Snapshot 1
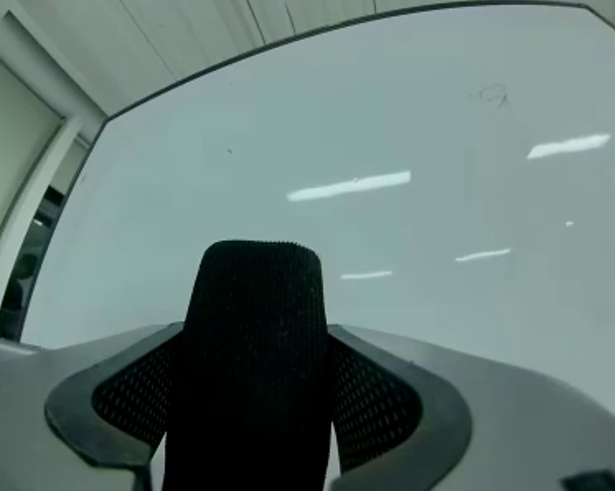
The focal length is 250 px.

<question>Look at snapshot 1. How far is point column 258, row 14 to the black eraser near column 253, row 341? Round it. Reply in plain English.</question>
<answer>Somewhere around 160 centimeters.</answer>
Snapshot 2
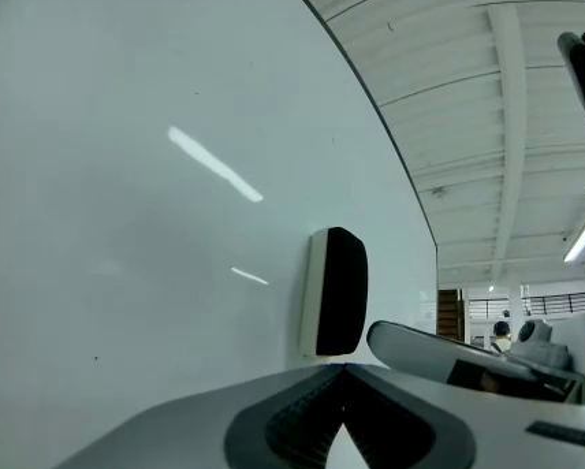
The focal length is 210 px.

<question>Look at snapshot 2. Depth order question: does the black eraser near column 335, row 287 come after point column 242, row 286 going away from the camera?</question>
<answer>Yes.</answer>
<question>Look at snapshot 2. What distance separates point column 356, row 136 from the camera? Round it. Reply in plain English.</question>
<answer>Around 31 centimeters.</answer>
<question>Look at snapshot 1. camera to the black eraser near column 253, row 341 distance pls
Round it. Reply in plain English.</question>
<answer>9 centimeters.</answer>
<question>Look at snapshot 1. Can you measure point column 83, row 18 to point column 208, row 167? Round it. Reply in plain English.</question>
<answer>Roughly 175 centimeters in a straight line.</answer>
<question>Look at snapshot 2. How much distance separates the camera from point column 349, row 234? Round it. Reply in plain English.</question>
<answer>Its depth is about 18 centimeters.</answer>
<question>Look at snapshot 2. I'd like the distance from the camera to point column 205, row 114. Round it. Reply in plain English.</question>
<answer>That's 14 centimeters.</answer>
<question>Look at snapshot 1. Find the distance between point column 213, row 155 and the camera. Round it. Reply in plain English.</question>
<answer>29 centimeters.</answer>
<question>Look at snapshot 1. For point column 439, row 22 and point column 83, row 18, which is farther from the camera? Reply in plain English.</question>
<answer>Point column 83, row 18, by depth.</answer>
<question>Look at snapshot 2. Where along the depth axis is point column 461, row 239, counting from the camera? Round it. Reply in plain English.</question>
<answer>About 232 centimeters.</answer>
